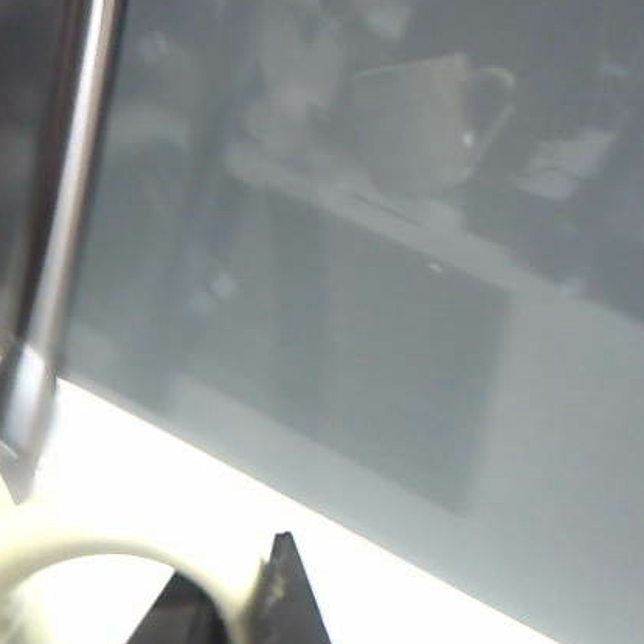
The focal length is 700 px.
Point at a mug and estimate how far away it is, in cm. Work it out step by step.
Pixel: (424, 129)
Opposite edges: (359, 137), (509, 112)
Size in pixels = √((509 − 359)² + (137 − 112)²) = 152 px
Physical size ≈ 6.3 cm
Distance from the camera = focal length × physical size ÷ size in pixels = 700 × 6.3 ÷ 152 = 29.0 cm
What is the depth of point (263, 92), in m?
0.315
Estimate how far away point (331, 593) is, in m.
0.385
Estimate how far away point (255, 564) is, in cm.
8.2
